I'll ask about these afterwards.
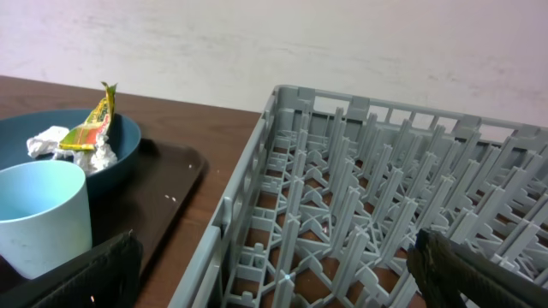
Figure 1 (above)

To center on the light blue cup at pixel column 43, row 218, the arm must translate left.
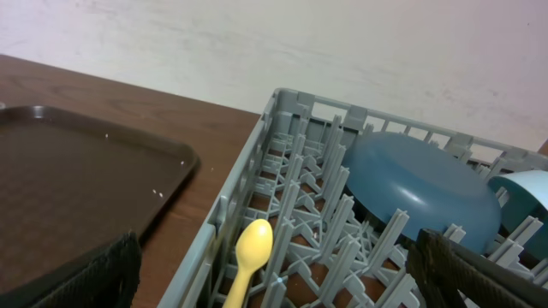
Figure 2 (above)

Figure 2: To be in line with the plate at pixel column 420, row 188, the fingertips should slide 156 millimetres to the right.
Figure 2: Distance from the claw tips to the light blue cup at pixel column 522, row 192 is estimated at 390 millimetres.
